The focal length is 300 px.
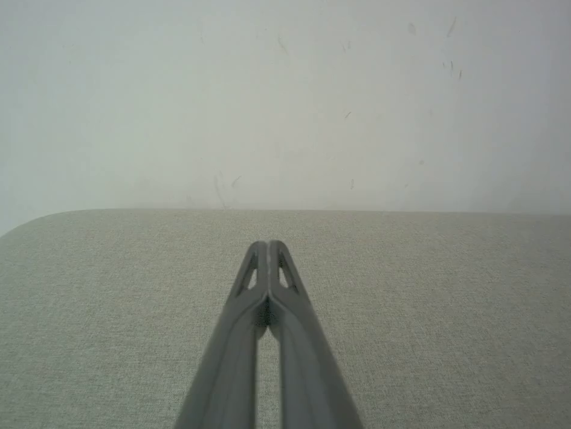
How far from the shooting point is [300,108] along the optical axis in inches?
20.32

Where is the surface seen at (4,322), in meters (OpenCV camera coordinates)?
(-0.245, 0.095, 0.246)

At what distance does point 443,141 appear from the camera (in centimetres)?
55.4

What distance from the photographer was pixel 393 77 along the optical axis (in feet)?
1.620

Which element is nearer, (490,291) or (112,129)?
(490,291)

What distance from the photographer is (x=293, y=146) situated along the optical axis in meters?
0.551

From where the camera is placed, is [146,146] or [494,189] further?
[494,189]

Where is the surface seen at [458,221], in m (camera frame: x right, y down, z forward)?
(0.246, 0.011, 0.428)

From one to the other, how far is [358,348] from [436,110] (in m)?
0.463

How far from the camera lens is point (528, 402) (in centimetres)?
19.7

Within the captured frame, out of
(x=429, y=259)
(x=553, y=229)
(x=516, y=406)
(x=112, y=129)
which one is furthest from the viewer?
(x=112, y=129)

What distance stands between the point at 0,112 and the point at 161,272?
19.44 inches

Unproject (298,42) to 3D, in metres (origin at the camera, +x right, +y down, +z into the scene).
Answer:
(0.020, -0.272, 0.464)

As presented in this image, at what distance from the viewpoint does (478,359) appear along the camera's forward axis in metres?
0.223

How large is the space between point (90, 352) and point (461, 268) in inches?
13.80

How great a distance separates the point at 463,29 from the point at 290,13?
0.273 m

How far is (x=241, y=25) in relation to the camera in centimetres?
44.9

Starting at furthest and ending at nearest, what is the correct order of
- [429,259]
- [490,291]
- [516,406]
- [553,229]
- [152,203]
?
1. [152,203]
2. [553,229]
3. [429,259]
4. [490,291]
5. [516,406]

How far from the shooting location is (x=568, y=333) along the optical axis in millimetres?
245

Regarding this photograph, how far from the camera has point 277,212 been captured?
1.462 ft

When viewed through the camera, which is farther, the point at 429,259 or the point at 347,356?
the point at 429,259

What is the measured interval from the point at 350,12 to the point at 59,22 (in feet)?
1.484

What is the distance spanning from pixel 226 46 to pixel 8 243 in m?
0.417
